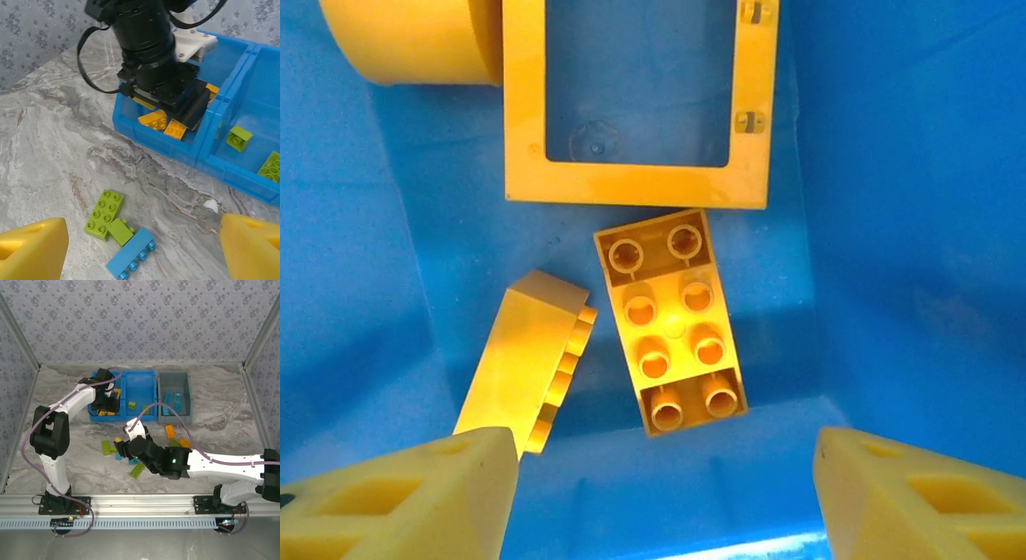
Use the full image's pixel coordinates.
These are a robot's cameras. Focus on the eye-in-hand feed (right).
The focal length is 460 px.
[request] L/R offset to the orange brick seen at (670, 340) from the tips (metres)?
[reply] Right 0.002 meters.
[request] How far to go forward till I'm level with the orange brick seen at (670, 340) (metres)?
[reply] 0.043 meters.
